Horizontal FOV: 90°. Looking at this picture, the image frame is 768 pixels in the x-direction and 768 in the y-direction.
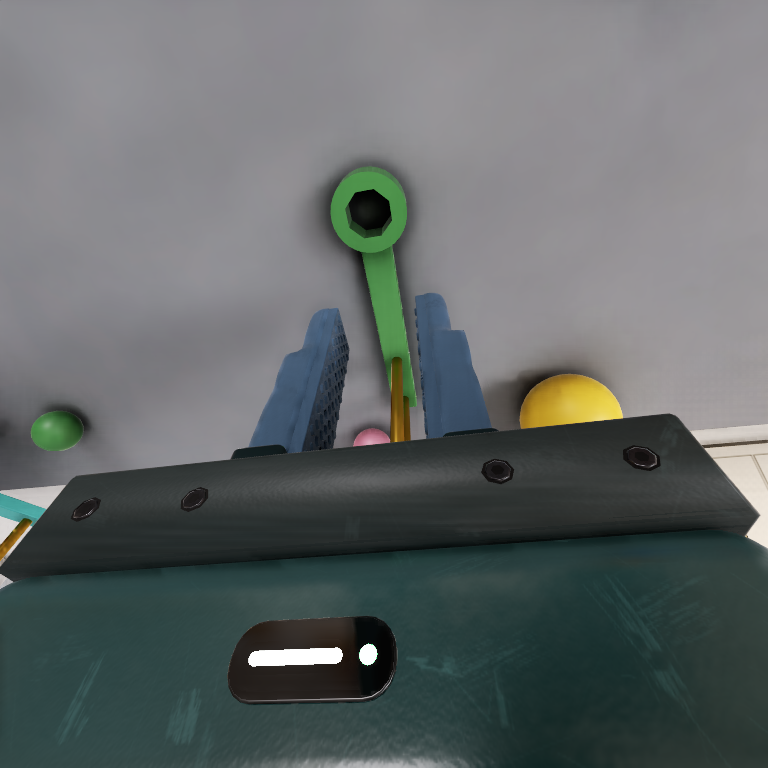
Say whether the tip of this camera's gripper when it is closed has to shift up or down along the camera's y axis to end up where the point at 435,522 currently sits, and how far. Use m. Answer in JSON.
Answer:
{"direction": "down", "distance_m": 0.043}

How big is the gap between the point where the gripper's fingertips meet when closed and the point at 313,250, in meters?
0.06

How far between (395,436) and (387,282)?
0.07 meters

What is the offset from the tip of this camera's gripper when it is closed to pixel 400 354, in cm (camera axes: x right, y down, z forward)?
(1.0, 0.8, 5.8)

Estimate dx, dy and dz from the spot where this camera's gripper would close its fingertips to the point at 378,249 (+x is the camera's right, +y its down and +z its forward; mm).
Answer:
(-1, -36, 19)

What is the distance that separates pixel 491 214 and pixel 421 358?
0.10m

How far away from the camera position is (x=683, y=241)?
176mm

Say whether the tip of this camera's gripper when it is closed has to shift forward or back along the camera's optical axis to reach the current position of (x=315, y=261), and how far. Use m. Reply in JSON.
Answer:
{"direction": "forward", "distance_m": 0.035}

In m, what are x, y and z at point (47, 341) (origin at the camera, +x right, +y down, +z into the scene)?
(-0.191, -0.024, 0.219)

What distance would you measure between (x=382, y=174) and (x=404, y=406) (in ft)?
0.38

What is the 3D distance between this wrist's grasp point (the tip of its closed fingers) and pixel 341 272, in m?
0.05

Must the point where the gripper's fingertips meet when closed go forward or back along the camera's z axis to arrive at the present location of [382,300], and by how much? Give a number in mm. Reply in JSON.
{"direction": "forward", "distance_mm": 38}

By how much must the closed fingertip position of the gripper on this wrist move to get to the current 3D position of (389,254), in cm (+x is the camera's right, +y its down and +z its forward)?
(0.4, -3.5, 2.4)

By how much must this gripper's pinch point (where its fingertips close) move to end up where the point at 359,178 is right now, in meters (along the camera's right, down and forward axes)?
(-0.008, -0.058, 0.002)

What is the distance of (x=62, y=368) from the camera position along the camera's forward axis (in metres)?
0.23

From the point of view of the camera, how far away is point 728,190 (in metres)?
0.16

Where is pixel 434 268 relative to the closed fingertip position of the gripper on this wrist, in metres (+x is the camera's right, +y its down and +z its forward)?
(0.026, -0.033, 0.036)

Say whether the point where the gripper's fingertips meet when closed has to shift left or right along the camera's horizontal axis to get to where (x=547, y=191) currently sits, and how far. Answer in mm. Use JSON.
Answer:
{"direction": "right", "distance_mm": 71}

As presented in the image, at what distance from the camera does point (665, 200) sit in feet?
0.55

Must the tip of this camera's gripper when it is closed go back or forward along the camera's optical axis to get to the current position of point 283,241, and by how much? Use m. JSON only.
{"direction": "forward", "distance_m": 0.030}
